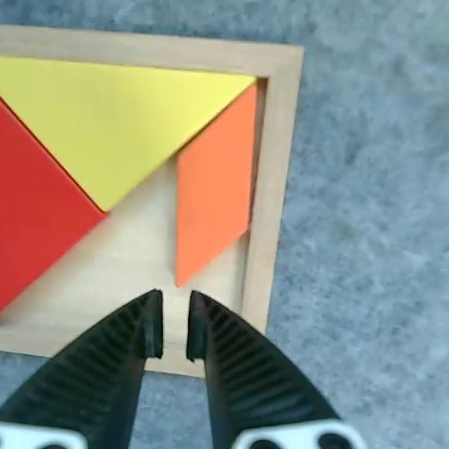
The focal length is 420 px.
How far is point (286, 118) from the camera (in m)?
0.14
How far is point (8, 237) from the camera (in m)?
0.15
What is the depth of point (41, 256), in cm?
15.5
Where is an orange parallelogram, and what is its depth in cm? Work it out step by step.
Location: (212, 187)
Edges: (176, 184), (252, 187)
Size in the image = sqrt((252 - 176)^2 + (187 - 184)^2) = 76 px
True size ≈ 2.6 cm
Depth = focal length * true size / size in the image = 420 * 2.6 / 76 = 14.4 cm
